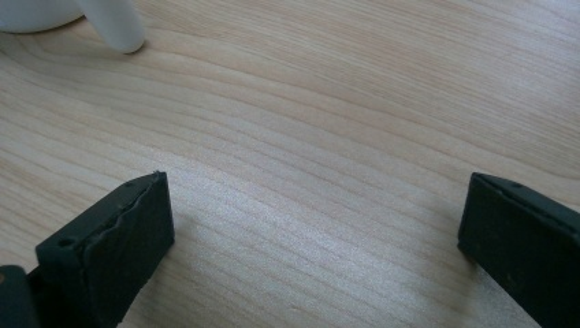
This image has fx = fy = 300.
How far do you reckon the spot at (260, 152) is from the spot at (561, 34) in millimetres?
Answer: Around 149 mm.
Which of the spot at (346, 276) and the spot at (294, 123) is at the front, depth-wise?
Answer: The spot at (346, 276).
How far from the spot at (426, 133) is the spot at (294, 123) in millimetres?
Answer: Around 50 mm.
